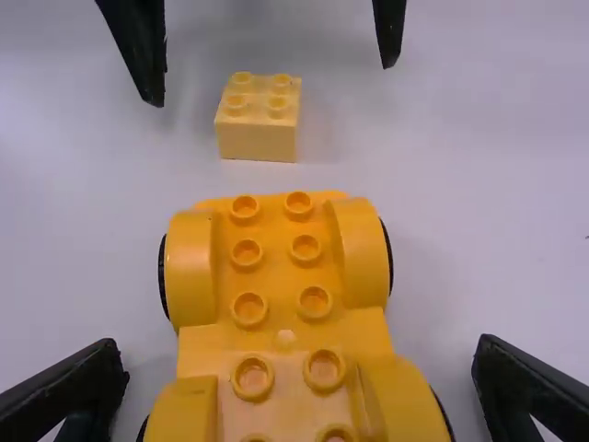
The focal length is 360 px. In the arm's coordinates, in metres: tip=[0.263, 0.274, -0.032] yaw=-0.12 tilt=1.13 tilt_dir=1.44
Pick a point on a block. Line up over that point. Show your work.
Block: at (256, 119)
Where the gripper would land: (298, 357)
Error right in the picture ≈ -0.016 m
Error up in the picture ≈ 0.088 m
Picture right, in the arm's axes = (cos(yaw), sin(yaw)) = (cos(-0.12), sin(-0.12)) = (0.993, -0.120)
Picture up, in the arm's axes = (-sin(yaw), cos(yaw)) = (0.120, 0.993)
Move = error right × picture right + error up × picture up = -0.016 × (0.993, -0.120) + 0.088 × (0.120, 0.993) = (-0.005, 0.089) m
Goal = tip + move = (0.263, 0.274) + (-0.005, 0.089) = (0.258, 0.363) m
Length of the move = √((-0.005)² + 0.089²) = 0.089 m
Lined up before the move (within 0.02 m)? 0.089 ≥ 0.02, so no
